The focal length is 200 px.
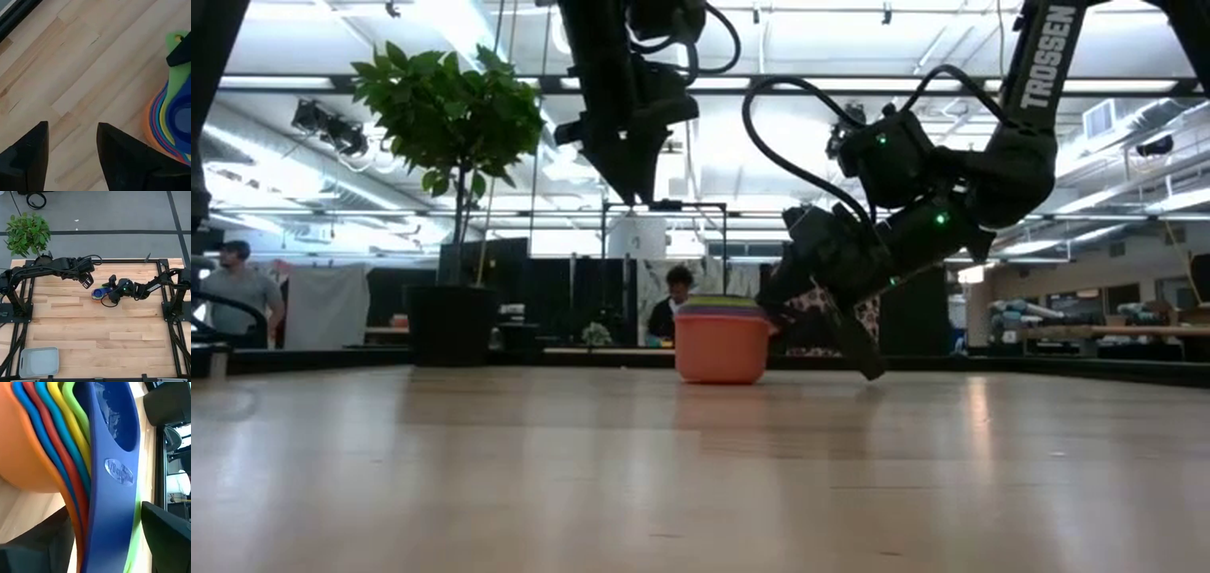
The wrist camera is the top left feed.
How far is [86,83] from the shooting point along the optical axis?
0.29 metres

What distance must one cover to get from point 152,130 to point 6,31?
0.25 metres

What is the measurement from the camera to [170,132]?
22.4cm

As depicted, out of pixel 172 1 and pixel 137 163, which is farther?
pixel 172 1

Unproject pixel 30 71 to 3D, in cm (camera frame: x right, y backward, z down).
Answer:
(-9.8, -29.2, -3.6)

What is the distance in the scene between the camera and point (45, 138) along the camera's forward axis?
0.09 metres

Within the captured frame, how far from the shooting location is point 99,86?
0.958ft

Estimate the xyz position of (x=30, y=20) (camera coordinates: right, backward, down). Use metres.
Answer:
(-0.102, -0.303, -0.118)

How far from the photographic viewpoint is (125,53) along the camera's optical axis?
299mm

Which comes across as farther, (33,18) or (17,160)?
(33,18)

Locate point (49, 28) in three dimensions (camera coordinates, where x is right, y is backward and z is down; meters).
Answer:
(-0.071, -0.302, -0.103)

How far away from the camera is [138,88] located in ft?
0.96

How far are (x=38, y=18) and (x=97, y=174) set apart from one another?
24.5cm

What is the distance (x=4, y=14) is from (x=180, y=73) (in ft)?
0.82

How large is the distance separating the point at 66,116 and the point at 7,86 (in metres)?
0.10

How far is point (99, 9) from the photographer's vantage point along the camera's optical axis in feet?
1.01

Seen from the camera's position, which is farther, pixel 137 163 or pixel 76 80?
pixel 76 80

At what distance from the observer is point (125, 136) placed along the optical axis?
0.09 meters

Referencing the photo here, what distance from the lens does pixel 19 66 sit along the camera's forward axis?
0.29m

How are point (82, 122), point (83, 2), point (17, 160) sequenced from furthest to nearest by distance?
point (83, 2) → point (82, 122) → point (17, 160)

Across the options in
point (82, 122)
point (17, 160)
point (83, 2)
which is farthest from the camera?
point (83, 2)

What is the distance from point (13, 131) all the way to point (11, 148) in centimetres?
23.1

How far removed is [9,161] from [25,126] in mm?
235
